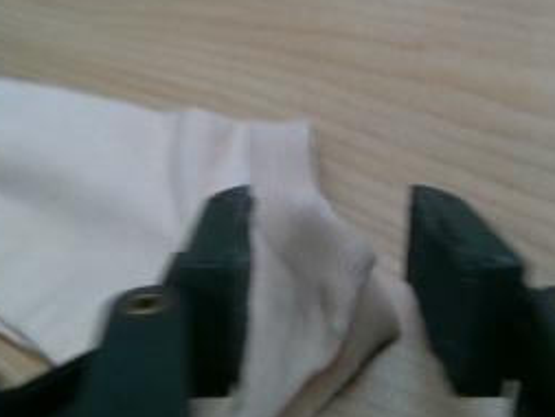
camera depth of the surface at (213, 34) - 200 mm
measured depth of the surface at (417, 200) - 91 mm
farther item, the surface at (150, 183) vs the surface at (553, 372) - The surface at (150, 183)
